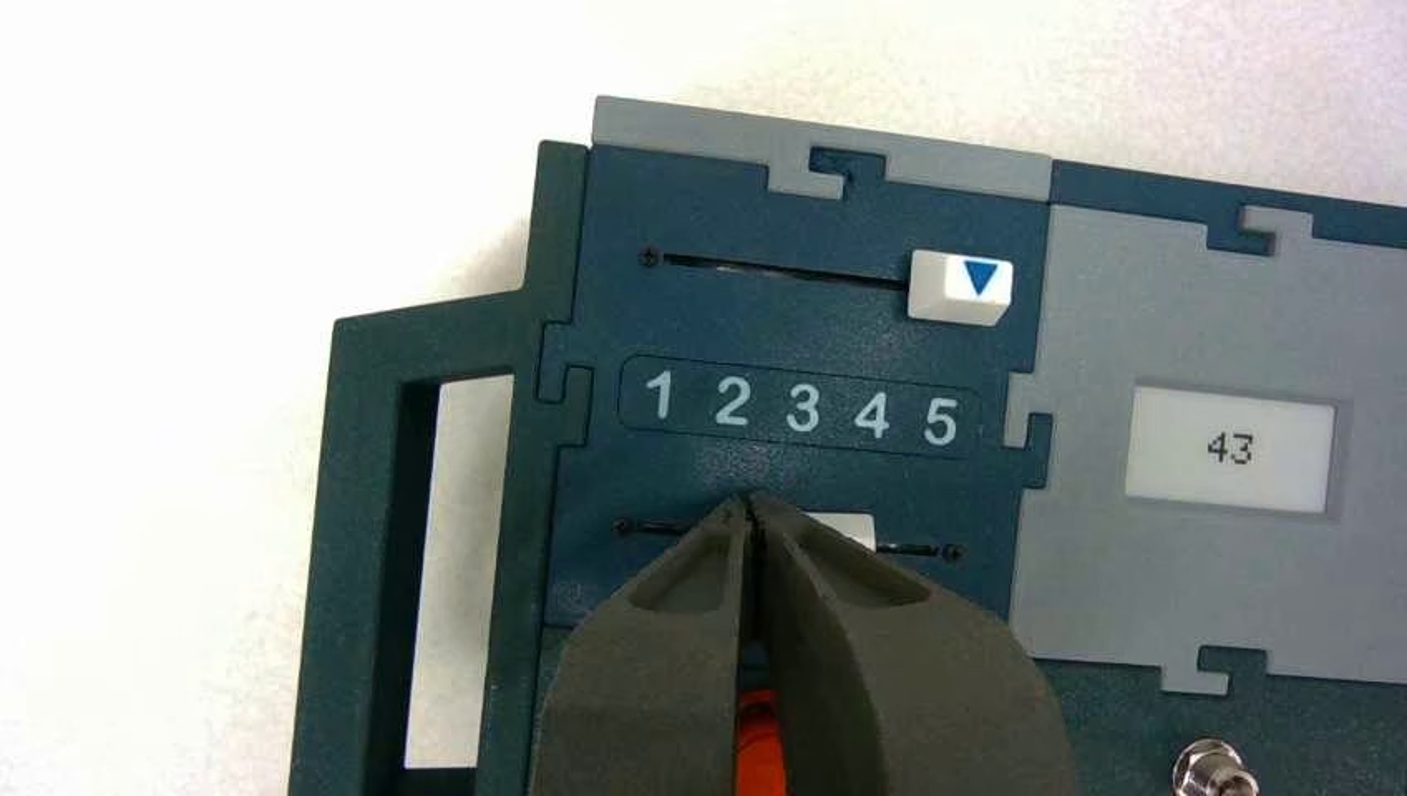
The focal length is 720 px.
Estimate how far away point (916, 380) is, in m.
0.152
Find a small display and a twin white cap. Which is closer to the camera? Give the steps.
Small display: at (1231, 450), depth: about 16.0 cm
Twin white cap: at (959, 287), depth: about 13.7 cm
Comparison: 13.7 < 16.0
Closer: twin white cap
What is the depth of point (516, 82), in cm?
22.8
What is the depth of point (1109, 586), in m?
0.157
